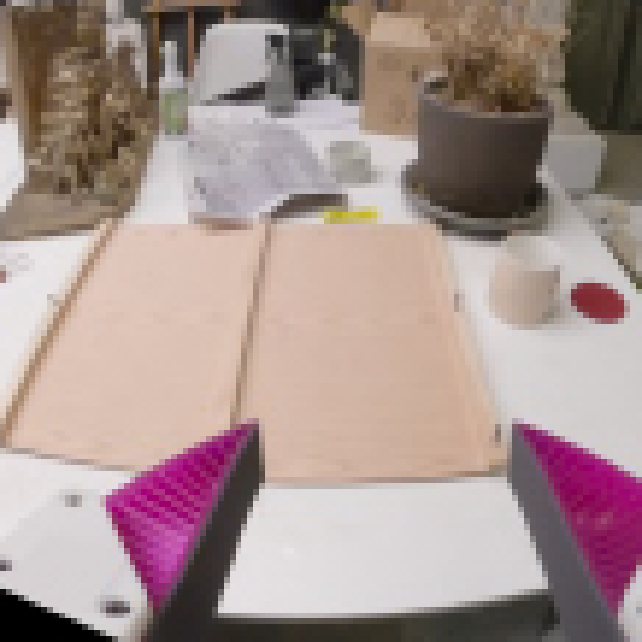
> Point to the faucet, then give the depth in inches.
I'd need a view that shows the faucet, and this one doesn't.
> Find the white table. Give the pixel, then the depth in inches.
379,538, 18 inches
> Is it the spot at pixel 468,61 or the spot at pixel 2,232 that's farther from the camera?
Looks like the spot at pixel 2,232.
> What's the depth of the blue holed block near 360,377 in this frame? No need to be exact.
I can't spot any blue holed block.
